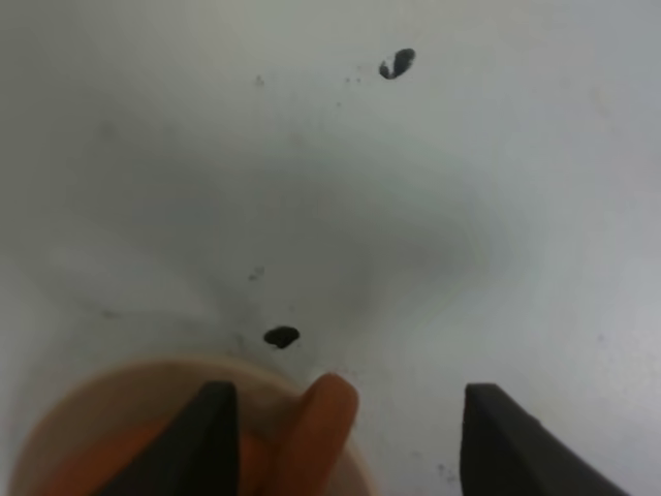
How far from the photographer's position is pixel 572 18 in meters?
0.14

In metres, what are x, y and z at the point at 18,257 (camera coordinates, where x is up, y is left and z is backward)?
(-0.004, 0.082, -0.167)

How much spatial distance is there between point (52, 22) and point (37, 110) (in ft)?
0.07

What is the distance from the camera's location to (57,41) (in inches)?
6.25

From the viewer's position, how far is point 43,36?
15.9 cm

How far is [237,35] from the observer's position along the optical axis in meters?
0.15

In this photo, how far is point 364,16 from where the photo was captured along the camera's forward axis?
5.80 inches

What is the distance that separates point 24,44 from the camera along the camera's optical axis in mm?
159

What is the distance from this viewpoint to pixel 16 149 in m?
0.16

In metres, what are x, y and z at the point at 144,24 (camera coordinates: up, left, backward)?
(0.054, 0.046, -0.155)

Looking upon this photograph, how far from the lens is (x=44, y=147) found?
0.16 meters
